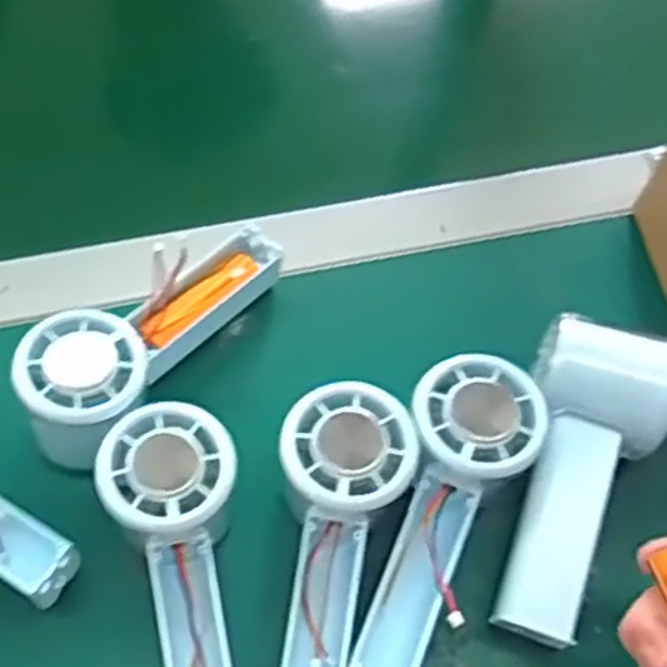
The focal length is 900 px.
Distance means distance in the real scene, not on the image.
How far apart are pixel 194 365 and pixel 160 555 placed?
11.3 cm

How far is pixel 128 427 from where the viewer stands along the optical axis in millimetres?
376

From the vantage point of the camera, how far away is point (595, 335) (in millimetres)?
429

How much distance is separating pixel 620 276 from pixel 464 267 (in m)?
0.084

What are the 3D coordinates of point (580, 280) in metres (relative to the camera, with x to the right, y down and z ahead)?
(0.135, -0.028, 0.519)

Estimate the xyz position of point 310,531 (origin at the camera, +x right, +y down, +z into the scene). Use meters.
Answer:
(-0.011, 0.085, 0.381)

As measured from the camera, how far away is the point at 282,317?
0.484 meters

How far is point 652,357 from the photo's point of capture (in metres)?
0.421

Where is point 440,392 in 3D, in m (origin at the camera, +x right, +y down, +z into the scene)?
(0.045, 0.027, 0.400)

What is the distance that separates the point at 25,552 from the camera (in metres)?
0.388

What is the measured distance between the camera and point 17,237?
1.126 m

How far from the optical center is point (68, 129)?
1116 mm

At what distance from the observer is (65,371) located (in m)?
0.381

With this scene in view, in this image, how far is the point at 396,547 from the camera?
15.31 inches
